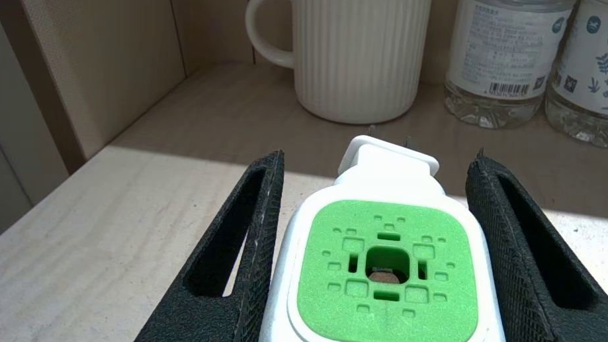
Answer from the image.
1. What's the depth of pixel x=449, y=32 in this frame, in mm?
320 millimeters
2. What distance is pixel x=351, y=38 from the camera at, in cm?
26.2 centimeters
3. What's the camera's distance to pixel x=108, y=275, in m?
0.193 meters
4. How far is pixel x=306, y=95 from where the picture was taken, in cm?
30.2 centimeters
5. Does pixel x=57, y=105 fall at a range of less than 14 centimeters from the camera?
No
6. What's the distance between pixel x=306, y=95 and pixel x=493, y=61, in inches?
4.9 inches
